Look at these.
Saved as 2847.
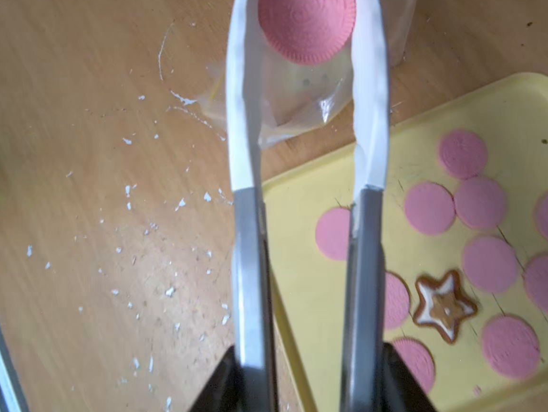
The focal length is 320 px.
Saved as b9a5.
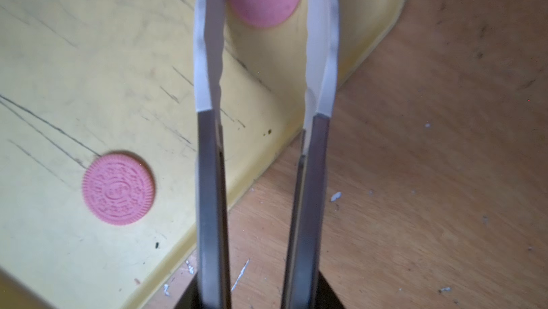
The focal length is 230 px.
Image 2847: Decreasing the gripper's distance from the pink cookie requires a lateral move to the right.
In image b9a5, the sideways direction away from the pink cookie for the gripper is right.
